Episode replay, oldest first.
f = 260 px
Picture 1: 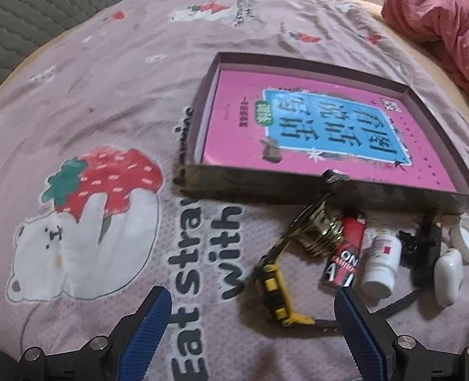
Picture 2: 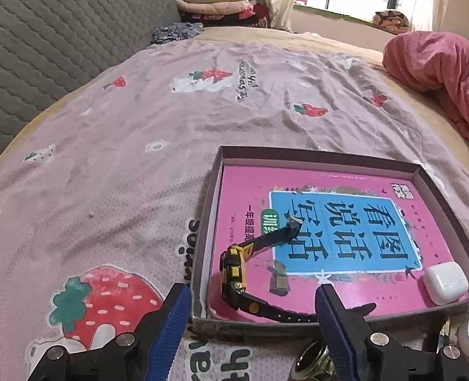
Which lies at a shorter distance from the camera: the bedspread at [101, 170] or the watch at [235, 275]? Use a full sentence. From the camera's viewpoint, the closer of the bedspread at [101, 170] and the watch at [235, 275] is the watch.
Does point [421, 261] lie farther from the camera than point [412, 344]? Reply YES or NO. YES
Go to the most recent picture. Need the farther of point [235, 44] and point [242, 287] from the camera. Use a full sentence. Out of point [235, 44] and point [242, 287], the one further from the camera is point [235, 44].
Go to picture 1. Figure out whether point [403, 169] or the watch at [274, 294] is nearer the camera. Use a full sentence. Between the watch at [274, 294] and point [403, 169], the one more in the foreground is the watch at [274, 294].
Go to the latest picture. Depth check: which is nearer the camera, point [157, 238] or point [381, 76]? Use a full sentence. Of the two, point [157, 238] and point [381, 76], the one nearest the camera is point [157, 238].
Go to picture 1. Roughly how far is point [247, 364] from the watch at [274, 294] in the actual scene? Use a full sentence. A string stretched from point [247, 364] to the watch at [274, 294] would measure 5 cm.
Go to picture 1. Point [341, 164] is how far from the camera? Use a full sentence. The camera sees point [341, 164] at a depth of 23 cm.
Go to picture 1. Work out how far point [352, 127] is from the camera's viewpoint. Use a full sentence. The distance from the camera to point [352, 127] is 27 cm.
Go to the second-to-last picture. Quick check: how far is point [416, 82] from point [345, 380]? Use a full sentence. The vector from point [416, 82] to point [345, 380] has a length of 56 cm.
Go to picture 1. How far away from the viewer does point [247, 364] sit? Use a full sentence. Point [247, 364] appears at a camera distance of 14 cm.
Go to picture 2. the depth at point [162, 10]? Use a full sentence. Point [162, 10] lies at roughly 117 cm from the camera.
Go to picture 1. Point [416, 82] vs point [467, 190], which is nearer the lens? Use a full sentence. Looking at point [416, 82] and point [467, 190], what sits nearer the lens is point [467, 190].
